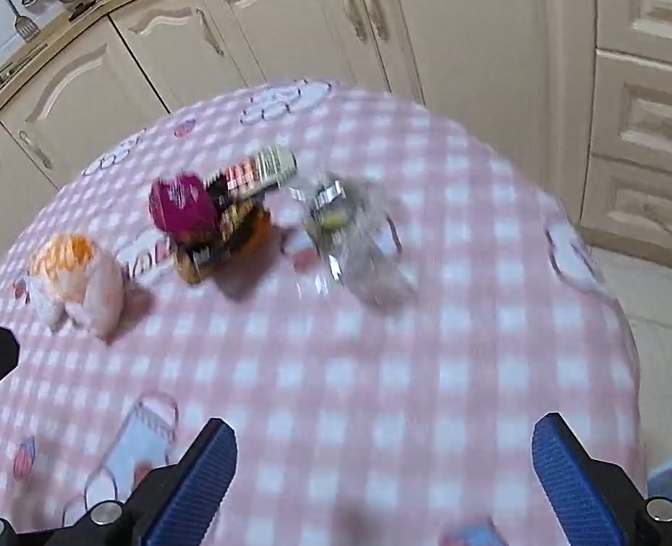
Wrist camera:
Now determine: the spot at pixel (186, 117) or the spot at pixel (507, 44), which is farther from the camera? the spot at pixel (507, 44)
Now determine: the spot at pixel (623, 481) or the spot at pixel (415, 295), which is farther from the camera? the spot at pixel (415, 295)
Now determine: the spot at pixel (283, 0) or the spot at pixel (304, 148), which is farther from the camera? the spot at pixel (283, 0)
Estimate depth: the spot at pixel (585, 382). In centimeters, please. 14.8 centimeters
